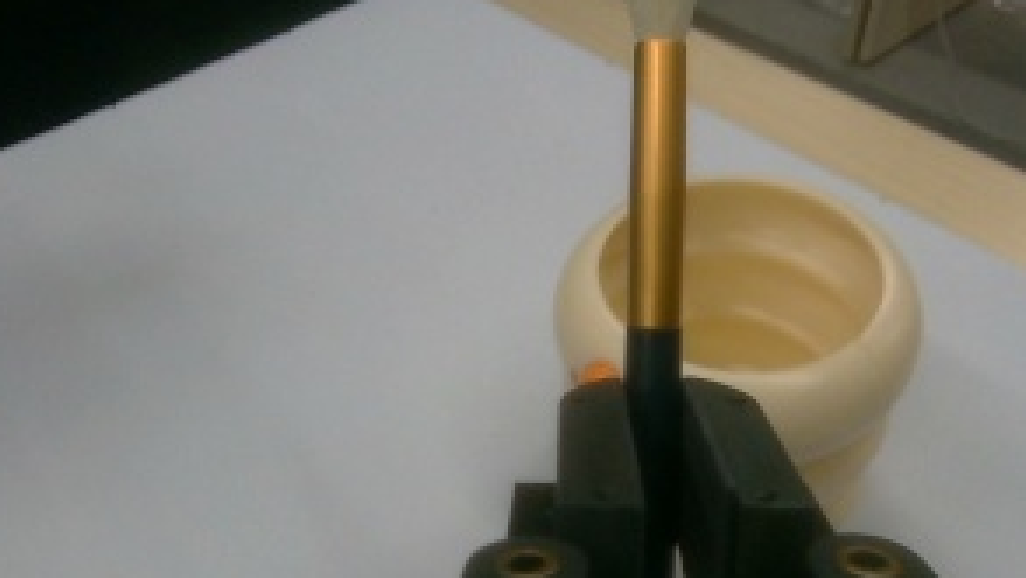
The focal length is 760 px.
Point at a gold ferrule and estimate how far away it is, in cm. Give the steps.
Location: (656, 201)
Edge pixels: (658, 40), (658, 327)
Apparent size = 327 − 40 = 287 px
Real size ≈ 3.1 cm
Distance from the camera = focal length × real size ÷ apparent size = 760 × 3.1 ÷ 287 = 8.2 cm
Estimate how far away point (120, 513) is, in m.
0.29
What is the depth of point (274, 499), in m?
0.29
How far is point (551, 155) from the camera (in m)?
0.42
